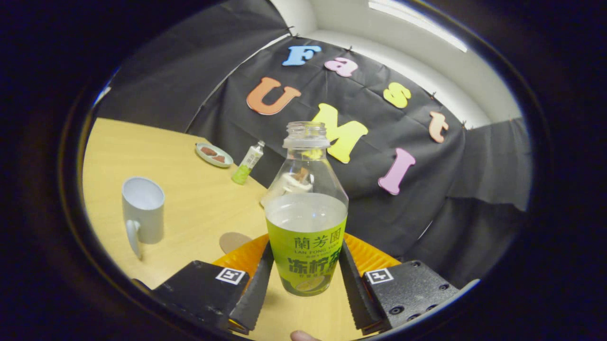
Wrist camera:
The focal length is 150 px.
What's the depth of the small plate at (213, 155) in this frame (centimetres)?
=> approx. 67.0 centimetres
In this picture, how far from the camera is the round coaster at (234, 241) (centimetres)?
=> approx. 29.8 centimetres
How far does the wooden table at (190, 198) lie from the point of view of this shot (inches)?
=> approx. 12.3 inches
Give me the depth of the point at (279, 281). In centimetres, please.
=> approx. 24.8 centimetres
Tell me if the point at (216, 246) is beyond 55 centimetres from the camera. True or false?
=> false
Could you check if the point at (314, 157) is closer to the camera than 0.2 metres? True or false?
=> true
